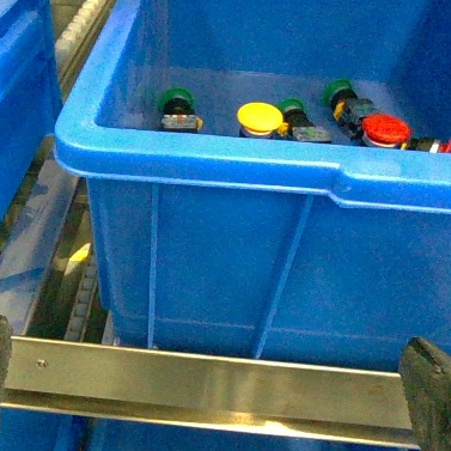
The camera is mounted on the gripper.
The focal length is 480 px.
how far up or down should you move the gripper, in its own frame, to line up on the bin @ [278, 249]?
Down: 0.048 m
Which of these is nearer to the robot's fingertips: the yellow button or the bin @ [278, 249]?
The bin
